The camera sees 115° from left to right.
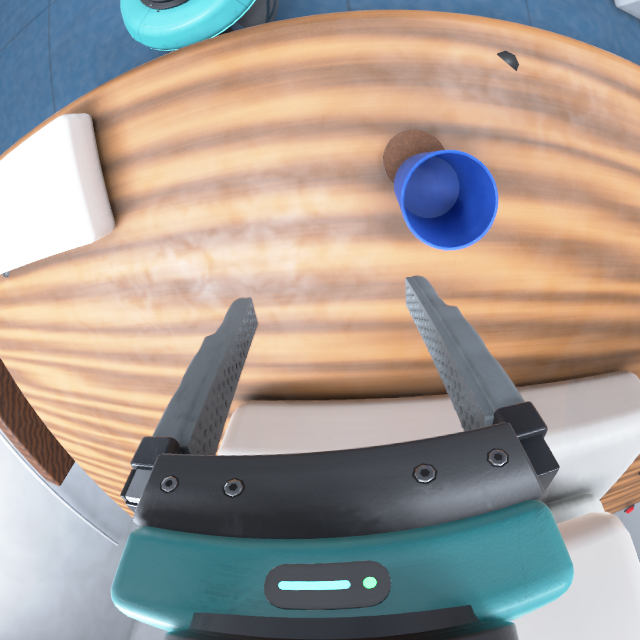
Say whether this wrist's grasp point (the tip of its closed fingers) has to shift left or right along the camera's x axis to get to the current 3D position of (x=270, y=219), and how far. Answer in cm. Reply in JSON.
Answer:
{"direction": "left", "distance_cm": 5.1}

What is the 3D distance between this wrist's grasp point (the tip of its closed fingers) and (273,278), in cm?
15.7

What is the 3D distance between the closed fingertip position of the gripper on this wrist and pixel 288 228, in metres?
0.143

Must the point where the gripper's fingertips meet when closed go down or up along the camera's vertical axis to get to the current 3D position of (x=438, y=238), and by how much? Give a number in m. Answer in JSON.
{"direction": "up", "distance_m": 0.049}

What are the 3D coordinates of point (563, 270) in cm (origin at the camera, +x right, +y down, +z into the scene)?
(26.3, -5.3, 27.3)

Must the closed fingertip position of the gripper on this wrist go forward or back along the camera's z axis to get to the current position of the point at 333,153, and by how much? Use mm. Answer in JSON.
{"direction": "forward", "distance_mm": 78}

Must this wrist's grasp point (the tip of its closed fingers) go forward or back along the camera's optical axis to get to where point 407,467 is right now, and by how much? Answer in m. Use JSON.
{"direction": "back", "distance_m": 0.113}

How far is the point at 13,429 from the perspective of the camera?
765 mm

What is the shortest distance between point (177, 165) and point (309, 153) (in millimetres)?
127

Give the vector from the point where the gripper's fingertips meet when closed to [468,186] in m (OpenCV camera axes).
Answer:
(0.112, -0.095, 0.050)

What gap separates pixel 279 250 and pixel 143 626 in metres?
4.114

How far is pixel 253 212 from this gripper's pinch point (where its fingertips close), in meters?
0.157

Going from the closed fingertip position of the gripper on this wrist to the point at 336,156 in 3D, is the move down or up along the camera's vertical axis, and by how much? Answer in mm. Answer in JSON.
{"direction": "up", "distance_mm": 129}

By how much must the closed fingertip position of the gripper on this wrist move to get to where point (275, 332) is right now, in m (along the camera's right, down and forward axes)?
(-0.054, 0.024, 0.179)

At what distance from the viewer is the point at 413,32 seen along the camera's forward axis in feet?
0.590

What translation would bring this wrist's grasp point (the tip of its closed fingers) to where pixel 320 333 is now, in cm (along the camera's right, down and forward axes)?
(-0.5, 2.5, 17.5)

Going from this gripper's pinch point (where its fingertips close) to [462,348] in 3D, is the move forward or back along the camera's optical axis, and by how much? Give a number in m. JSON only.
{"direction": "back", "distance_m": 0.068}

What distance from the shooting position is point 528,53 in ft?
0.553

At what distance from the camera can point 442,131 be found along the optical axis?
8.84 inches

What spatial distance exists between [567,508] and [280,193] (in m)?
0.511
